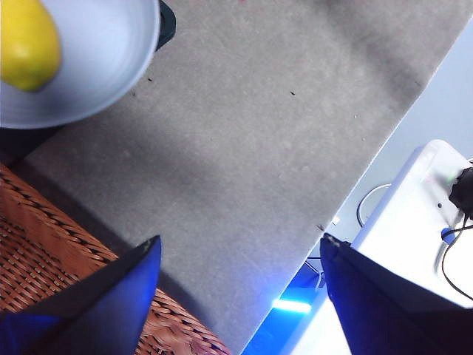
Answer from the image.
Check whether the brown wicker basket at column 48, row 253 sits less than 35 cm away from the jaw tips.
Yes.

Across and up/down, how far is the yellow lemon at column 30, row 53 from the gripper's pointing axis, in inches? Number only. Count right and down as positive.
[-7, -3]

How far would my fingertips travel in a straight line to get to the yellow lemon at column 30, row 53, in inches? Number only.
11

